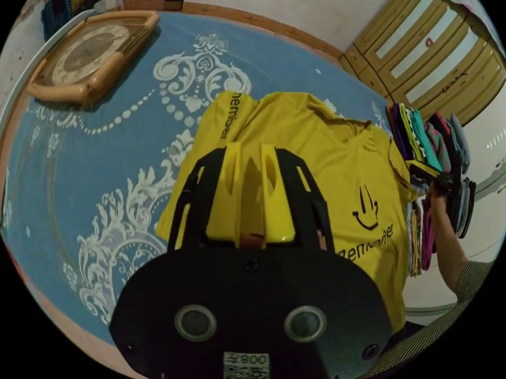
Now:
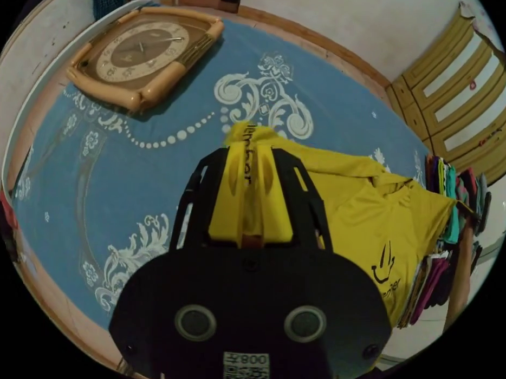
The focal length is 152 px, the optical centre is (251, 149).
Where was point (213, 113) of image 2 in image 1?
[153, 90]
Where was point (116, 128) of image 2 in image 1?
[72, 124]
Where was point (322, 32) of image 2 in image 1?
[267, 15]
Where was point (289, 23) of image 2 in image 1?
[234, 12]
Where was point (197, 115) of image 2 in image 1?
[139, 94]
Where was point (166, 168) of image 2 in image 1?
[115, 146]
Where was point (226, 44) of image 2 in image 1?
[163, 33]
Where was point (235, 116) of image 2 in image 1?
[173, 88]
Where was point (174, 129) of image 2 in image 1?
[119, 111]
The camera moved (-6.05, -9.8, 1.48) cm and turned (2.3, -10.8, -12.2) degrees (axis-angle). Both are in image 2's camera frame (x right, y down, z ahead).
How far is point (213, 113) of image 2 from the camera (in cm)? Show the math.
Same point in image 1: (153, 90)
Lens distortion: too large to triangulate
Depth ~ 37.9 cm
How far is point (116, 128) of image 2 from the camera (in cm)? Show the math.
Same point in image 1: (72, 124)
Lens distortion: too large to triangulate
Depth ~ 30.0 cm
